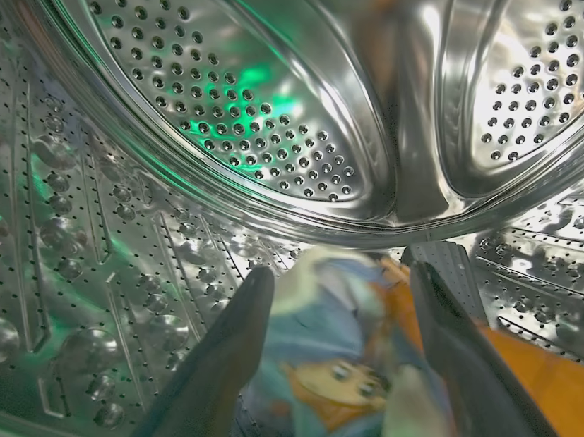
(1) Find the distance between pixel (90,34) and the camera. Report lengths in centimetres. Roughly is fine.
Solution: 26 centimetres.
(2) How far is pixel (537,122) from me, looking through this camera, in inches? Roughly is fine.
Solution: 10 inches.
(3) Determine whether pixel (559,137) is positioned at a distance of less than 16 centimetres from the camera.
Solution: No.
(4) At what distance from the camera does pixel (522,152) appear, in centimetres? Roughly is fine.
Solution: 27 centimetres.
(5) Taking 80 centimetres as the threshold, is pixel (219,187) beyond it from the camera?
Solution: No.
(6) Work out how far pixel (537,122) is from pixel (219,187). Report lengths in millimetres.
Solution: 274 millimetres.
